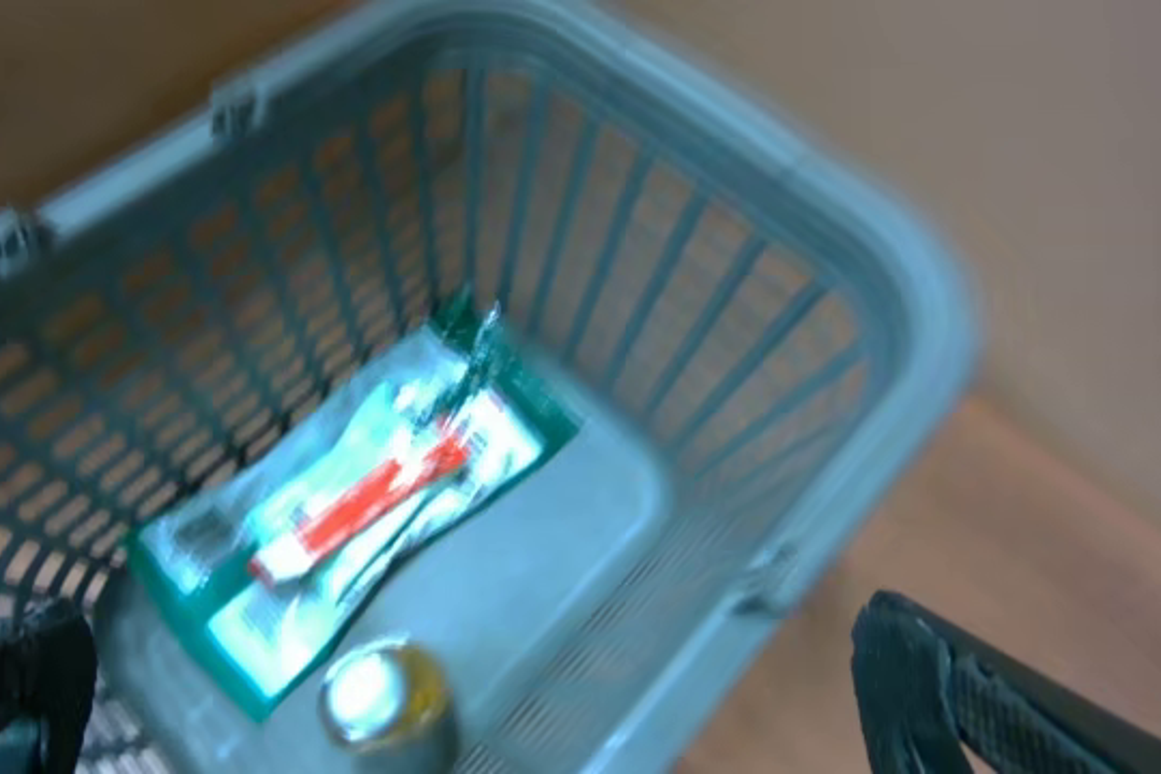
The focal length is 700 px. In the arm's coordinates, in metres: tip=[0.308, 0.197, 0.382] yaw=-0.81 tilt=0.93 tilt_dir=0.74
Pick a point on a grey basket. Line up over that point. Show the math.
Grey basket: at (919, 280)
Where the gripper would land: (469, 721)
Gap right in the picture: about 0.163 m
Gap up in the picture: about 0.141 m
Picture right, in the arm's axes = (cos(yaw), sin(yaw)) = (cos(-0.81), sin(-0.81)) = (0.689, -0.724)
Picture up, in the arm's axes = (-sin(yaw), cos(yaw)) = (0.724, 0.689)
Move = gap right * picture right + gap up * picture up = 0.163 * (0.689, -0.724) + 0.141 * (0.724, 0.689) = (0.214, -0.021) m
Goal = tip + move = (0.308, 0.197) + (0.214, -0.021) = (0.522, 0.176) m
Length of the move = sqrt(0.214^2 + (-0.021)^2) = 0.215 m
Already lined up (within 0.02 m)? 0.215 >= 0.02, so no
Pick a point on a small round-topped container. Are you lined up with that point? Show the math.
Small round-topped container: at (375, 699)
Where the gripper would land: (469, 721)
Gap right in the picture: about -0.039 m
Gap up in the picture: about 0.003 m
Picture right, in the arm's axes = (cos(yaw), sin(yaw)) = (cos(-0.81), sin(-0.81)) = (0.689, -0.724)
Picture up, in the arm's axes = (-sin(yaw), cos(yaw)) = (0.724, 0.689)
Move = gap right * picture right + gap up * picture up = -0.039 * (0.689, -0.724) + 0.003 * (0.724, 0.689) = (-0.025, 0.030) m
Goal = tip + move = (0.308, 0.197) + (-0.025, 0.030) = (0.283, 0.227) m
Length of the move = sqrt((-0.025)^2 + 0.030^2) = 0.039 m
Lined up (within 0.02 m)? 0.039 >= 0.02, so no
